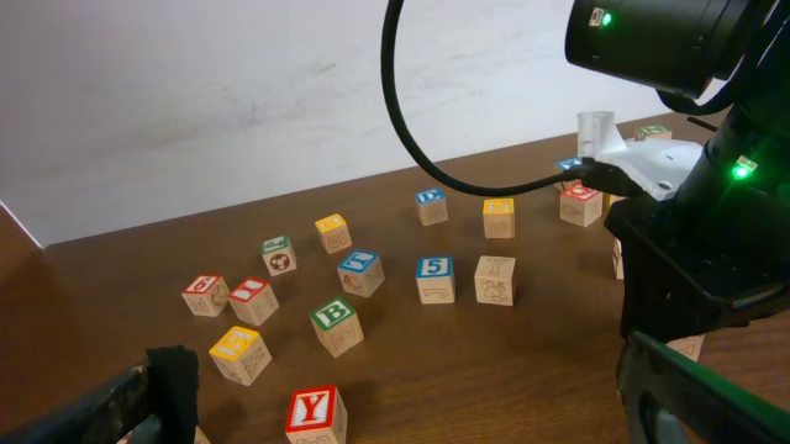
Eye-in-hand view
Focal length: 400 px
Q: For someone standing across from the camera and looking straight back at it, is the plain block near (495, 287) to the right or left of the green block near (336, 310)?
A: left
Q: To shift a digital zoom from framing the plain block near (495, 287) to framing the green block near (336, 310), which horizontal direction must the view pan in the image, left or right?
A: left
